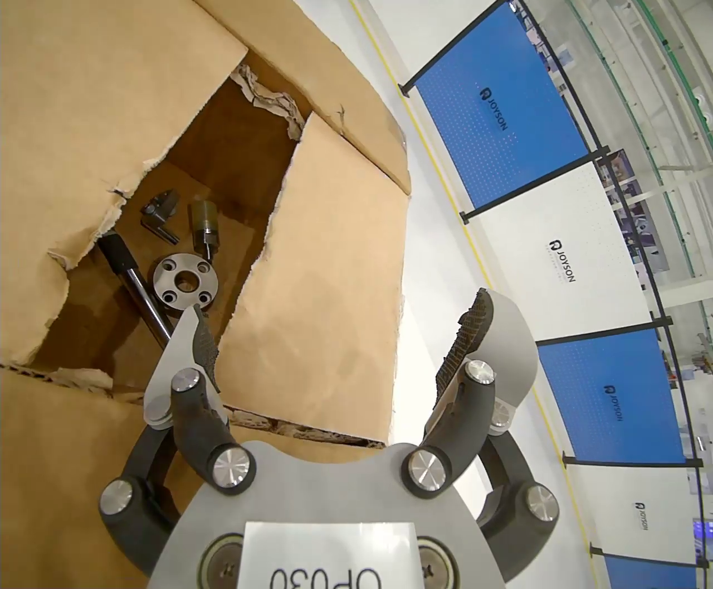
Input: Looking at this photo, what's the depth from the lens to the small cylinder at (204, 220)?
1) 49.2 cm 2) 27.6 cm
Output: 2
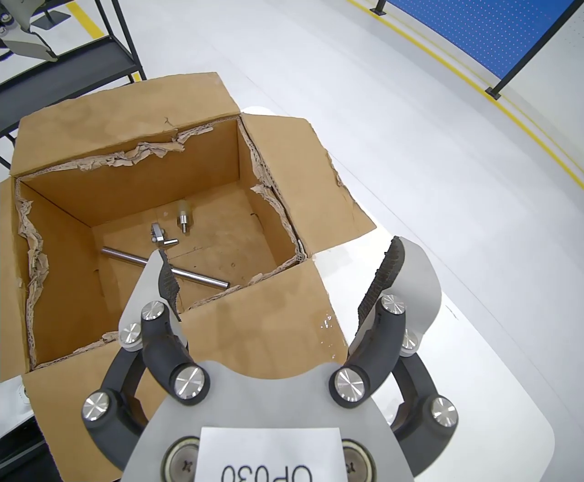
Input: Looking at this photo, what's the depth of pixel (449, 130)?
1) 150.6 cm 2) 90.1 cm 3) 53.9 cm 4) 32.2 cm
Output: 1
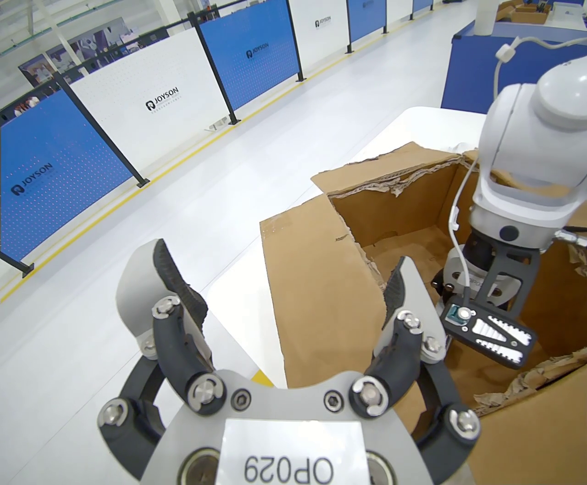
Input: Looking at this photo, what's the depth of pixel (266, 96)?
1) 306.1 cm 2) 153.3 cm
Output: 1
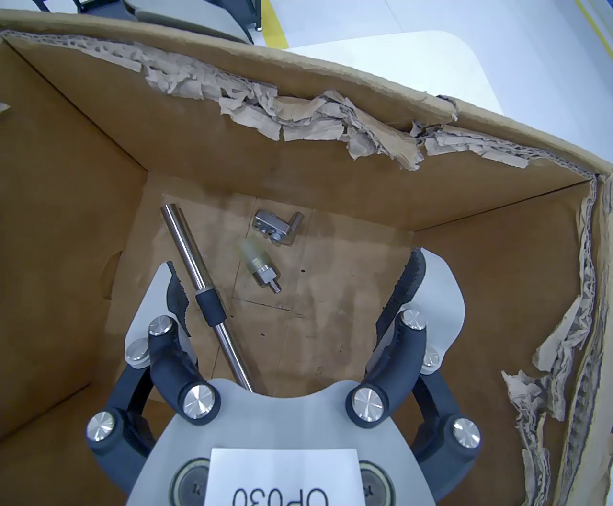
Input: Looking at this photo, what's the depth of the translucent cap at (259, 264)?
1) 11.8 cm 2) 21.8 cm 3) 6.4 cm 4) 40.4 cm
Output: 2
